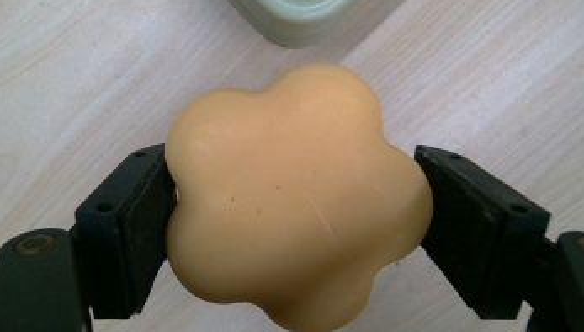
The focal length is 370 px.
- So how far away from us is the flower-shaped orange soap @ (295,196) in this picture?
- Maybe 8.0 cm.
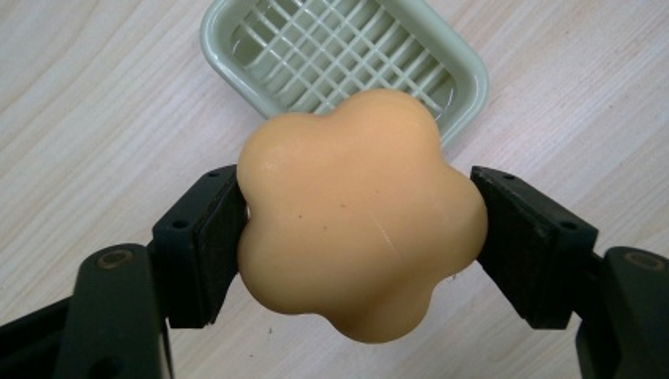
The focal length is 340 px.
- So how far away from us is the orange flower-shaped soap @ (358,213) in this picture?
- Maybe 8.0 cm.
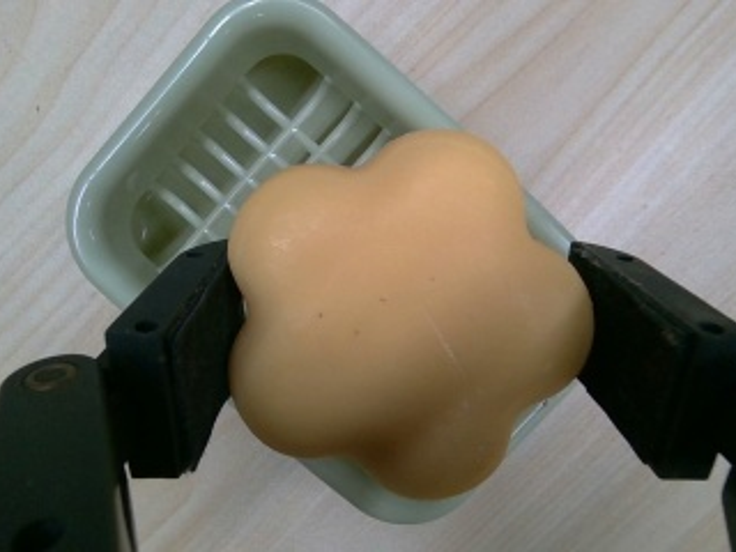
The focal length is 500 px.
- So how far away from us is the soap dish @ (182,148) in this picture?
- Maybe 12.8 cm.
